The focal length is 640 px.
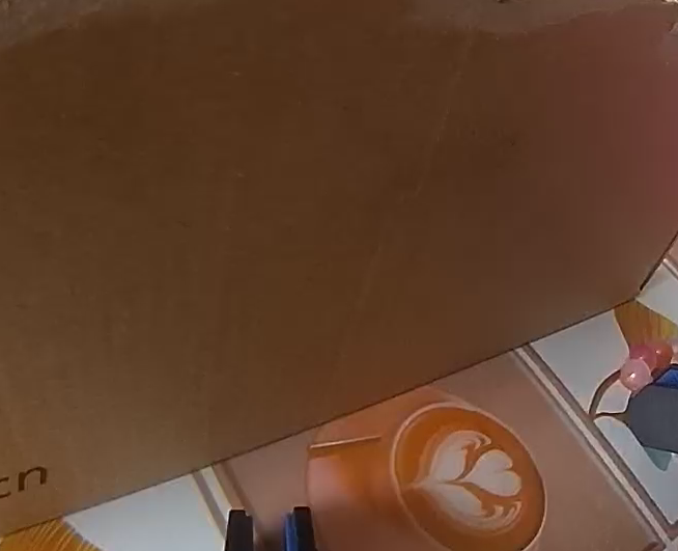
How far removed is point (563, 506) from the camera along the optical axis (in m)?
0.143

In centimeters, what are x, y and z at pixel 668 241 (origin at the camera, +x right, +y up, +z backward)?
(10.9, 1.5, -19.2)

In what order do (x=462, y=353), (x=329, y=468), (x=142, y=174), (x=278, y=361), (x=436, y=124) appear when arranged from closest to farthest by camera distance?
(x=142, y=174)
(x=436, y=124)
(x=278, y=361)
(x=329, y=468)
(x=462, y=353)

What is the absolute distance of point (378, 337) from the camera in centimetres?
13.0

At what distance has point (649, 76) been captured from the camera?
11.4cm

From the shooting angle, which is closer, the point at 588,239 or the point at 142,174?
the point at 142,174

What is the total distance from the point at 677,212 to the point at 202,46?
6.47 inches

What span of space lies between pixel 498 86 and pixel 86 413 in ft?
0.273

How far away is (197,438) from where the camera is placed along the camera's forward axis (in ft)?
0.396

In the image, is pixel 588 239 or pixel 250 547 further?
pixel 588 239

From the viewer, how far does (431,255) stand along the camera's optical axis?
0.119 meters

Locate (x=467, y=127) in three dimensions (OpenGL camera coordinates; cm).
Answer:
(2.0, 2.3, -9.7)

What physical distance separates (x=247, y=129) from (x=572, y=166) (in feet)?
0.247

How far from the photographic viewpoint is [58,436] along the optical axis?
0.317ft

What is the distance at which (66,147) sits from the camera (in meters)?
0.063

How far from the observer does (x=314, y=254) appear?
0.100 meters

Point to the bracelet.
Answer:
[638,369]

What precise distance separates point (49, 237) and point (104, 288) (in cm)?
1.3

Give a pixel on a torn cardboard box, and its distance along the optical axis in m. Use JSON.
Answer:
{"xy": [110, 254], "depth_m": 0.077}
